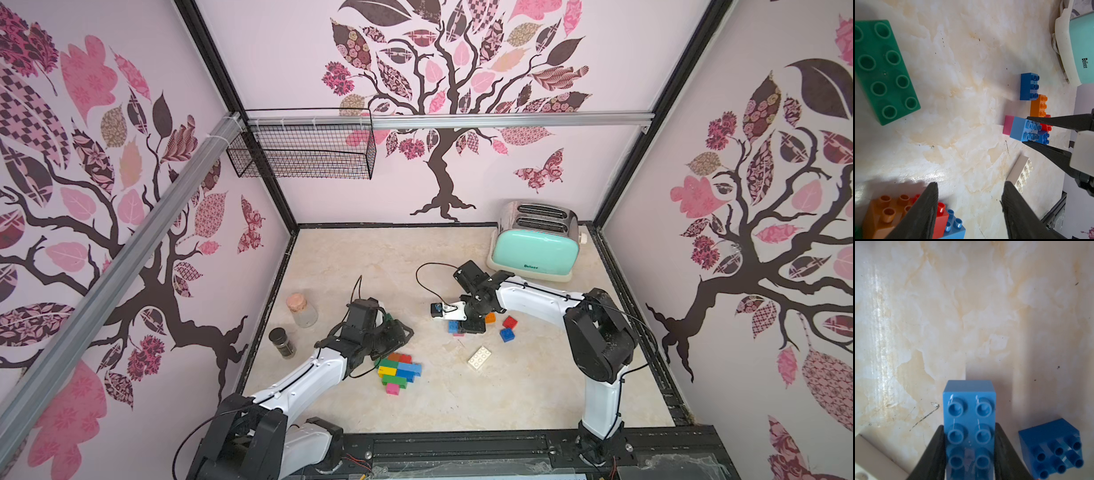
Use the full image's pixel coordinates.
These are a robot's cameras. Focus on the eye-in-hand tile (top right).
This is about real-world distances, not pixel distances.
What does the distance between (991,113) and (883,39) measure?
0.156 m

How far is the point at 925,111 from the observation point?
132 millimetres

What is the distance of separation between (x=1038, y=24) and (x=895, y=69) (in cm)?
31.4

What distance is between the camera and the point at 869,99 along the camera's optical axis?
8.4 cm

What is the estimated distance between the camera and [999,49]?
0.203 metres

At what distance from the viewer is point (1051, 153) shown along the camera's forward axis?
19.1 centimetres

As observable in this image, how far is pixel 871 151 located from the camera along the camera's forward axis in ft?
0.342

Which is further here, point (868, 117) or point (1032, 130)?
point (1032, 130)

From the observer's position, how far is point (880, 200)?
10.4 cm

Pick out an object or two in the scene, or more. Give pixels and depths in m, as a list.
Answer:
- pink brick [1008,125]: 0.228 m
- green oblong brick [875,70]: 0.084 m

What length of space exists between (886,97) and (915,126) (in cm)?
4.2

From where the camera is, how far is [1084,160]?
115mm

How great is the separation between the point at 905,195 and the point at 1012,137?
0.154 m

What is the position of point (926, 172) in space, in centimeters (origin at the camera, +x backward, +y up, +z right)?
(-14.0, -5.2, -5.1)

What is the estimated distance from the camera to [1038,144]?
0.674 feet

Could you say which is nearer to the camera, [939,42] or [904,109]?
[904,109]

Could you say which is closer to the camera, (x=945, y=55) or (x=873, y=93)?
(x=873, y=93)

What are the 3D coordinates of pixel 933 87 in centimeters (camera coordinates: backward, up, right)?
(-13.4, 3.1, -4.2)
